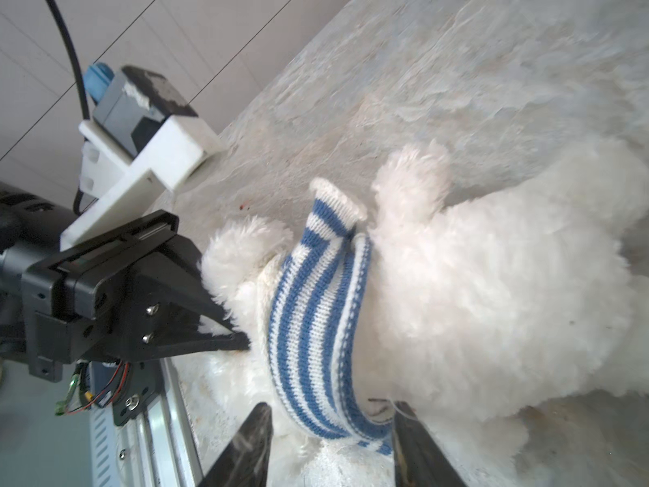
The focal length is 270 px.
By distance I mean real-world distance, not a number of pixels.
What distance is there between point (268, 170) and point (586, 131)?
36.0 centimetres

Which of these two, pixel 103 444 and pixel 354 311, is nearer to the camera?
pixel 354 311

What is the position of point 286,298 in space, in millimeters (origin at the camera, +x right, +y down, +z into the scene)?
(-20, 27, 139)

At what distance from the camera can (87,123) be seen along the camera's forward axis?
12.7cm

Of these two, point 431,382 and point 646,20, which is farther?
point 646,20

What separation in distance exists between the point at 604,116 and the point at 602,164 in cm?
14.5

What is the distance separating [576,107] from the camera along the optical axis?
0.861 ft

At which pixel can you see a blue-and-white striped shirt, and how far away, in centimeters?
[316, 315], 13.1 centimeters

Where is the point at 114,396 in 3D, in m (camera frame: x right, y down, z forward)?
(-0.259, 0.177, 0.327)

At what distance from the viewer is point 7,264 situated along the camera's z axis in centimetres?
14.2

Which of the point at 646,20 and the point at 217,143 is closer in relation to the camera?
the point at 217,143

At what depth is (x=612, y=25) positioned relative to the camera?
0.286 meters

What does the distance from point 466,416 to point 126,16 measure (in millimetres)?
640

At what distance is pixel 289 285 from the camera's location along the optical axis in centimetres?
14.0

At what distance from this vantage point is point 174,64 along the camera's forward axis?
508 millimetres

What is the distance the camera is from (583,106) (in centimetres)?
26.1

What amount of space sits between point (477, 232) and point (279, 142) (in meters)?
0.366

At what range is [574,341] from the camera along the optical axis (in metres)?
0.118
